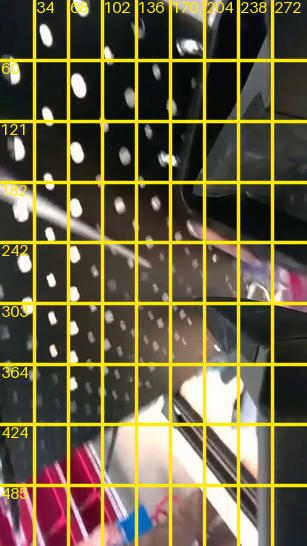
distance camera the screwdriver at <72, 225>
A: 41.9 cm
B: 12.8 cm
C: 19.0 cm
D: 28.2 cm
B
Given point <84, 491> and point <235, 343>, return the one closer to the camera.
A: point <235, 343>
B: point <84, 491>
A
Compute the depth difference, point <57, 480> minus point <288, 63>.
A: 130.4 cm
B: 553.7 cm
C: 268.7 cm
C
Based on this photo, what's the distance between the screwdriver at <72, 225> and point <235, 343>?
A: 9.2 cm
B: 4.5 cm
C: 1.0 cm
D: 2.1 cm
A
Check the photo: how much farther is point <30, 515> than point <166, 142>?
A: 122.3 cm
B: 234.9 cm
B
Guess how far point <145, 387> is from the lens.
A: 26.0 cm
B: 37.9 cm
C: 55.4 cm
A
